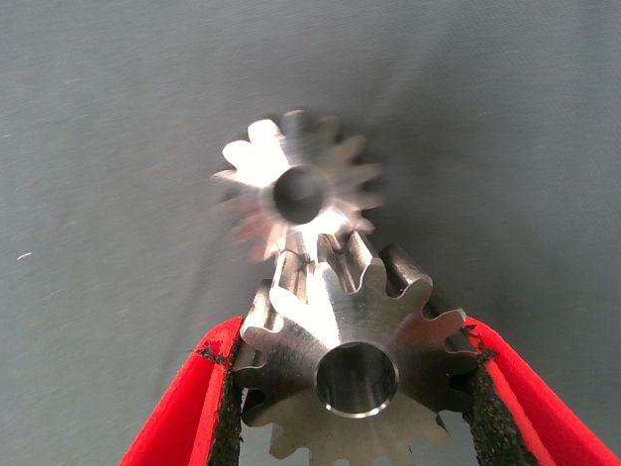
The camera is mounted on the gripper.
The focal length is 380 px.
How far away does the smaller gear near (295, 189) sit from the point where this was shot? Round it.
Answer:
0.11 metres
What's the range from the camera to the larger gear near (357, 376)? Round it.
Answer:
0.08 metres
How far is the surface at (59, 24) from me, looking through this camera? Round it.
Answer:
0.11 metres
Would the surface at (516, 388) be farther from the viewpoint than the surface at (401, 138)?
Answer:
no
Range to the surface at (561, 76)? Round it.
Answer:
0.13 metres
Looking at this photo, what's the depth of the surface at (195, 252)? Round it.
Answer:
0.14 metres
